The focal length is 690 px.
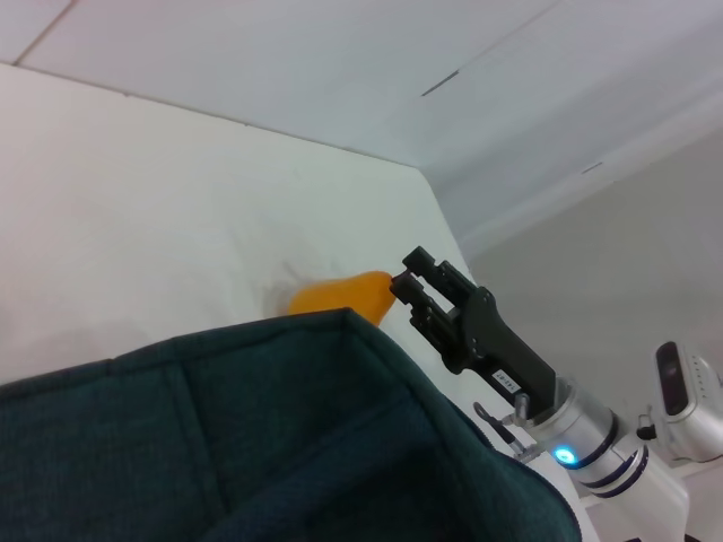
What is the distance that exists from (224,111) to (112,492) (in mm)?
346

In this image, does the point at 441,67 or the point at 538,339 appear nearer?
the point at 441,67

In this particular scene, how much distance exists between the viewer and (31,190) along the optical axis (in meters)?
0.39

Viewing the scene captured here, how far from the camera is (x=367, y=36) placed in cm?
54.1

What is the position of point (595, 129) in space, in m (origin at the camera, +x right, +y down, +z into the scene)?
(0.367, -0.222, 1.057)

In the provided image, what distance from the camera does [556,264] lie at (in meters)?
1.61

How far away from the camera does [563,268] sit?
5.258 feet

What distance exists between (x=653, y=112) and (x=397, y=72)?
0.64 metres

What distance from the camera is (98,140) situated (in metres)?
0.45

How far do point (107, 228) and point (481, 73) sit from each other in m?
0.43

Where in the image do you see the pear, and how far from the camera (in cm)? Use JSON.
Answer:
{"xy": [337, 297], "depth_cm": 49.3}

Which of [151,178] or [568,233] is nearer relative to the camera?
[151,178]

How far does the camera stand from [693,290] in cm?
149.2

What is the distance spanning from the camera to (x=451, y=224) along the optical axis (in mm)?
1307

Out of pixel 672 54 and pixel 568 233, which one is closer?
pixel 672 54

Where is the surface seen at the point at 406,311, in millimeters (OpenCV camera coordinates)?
(53, 38, 706)

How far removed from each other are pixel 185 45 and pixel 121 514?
11.93 inches

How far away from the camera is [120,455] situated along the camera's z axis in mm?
323
